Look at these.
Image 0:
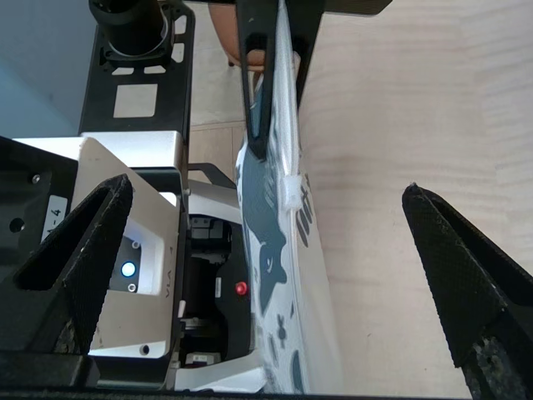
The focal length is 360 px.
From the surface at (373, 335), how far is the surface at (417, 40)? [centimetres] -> 25.5 centimetres
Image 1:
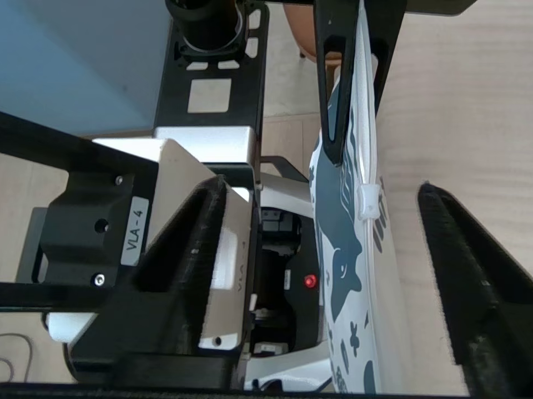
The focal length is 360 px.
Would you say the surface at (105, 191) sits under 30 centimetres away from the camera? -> yes
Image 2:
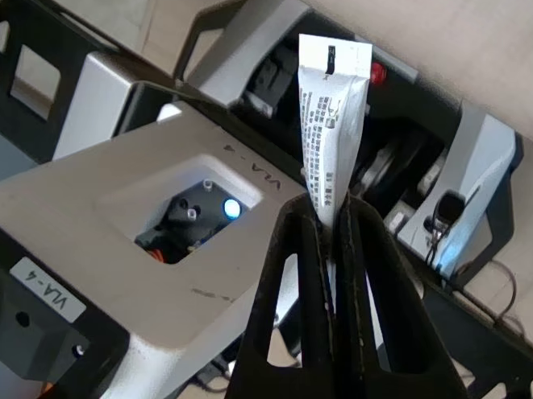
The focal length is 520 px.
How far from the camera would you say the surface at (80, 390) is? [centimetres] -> 23.5 centimetres
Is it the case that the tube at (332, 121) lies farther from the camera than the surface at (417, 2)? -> no
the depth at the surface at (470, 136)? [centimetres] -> 74.4 centimetres
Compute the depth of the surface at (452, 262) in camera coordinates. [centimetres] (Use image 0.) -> 9.9 centimetres
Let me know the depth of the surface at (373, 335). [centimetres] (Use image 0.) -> 24.1 centimetres
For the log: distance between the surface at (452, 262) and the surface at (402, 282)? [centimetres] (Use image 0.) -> 16.4 centimetres
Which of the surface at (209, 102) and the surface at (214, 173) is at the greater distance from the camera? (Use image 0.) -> the surface at (209, 102)
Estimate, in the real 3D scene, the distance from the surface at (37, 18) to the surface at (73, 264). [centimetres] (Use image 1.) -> 92.8 centimetres
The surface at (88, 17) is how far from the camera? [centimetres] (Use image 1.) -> 99.9 centimetres
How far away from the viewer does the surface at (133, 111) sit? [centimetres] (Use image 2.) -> 51.0 centimetres
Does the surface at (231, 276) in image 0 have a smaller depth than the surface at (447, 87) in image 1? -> no
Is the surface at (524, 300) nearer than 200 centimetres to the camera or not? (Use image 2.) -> yes
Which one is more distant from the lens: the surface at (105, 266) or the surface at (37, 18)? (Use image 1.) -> the surface at (37, 18)
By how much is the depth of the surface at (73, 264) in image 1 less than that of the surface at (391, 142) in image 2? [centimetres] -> 63.4 centimetres
